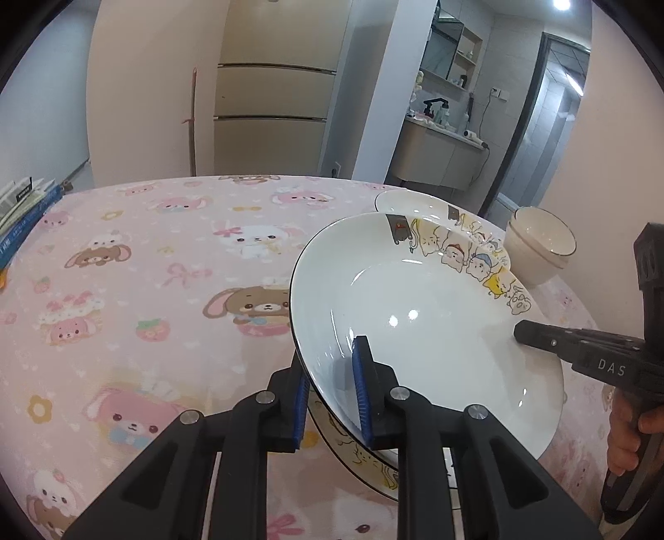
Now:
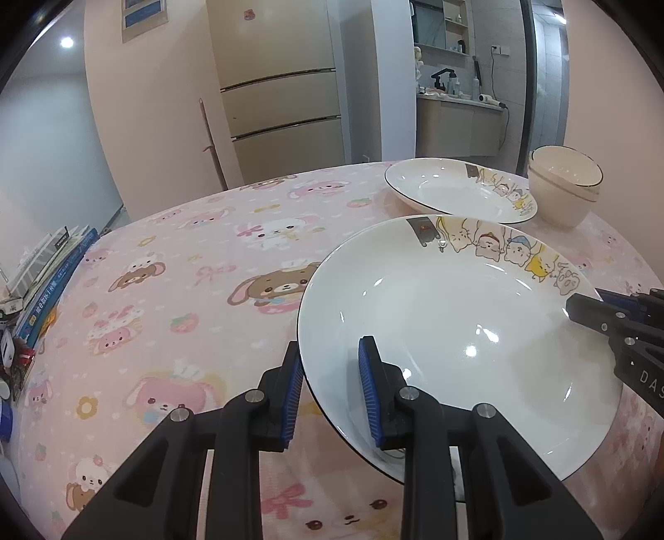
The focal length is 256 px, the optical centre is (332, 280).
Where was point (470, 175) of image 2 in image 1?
[450, 216]
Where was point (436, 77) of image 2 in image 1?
[428, 103]
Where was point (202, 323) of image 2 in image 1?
[174, 333]
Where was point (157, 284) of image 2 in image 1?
[120, 272]
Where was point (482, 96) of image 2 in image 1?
[467, 132]
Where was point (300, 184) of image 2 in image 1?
[284, 188]
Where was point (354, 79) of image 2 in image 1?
[349, 87]
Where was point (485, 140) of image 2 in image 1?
[459, 174]
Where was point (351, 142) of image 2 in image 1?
[327, 147]
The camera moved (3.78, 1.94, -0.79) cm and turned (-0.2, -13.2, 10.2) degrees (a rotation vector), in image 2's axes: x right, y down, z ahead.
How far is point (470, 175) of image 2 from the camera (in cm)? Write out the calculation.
In image 1: (450, 216)
Lens distortion: too large to triangulate
Estimated depth ~ 33.0 cm
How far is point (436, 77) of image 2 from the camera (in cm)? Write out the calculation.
In image 1: (428, 103)
Lens distortion: too large to triangulate
Estimated depth ~ 132.2 cm
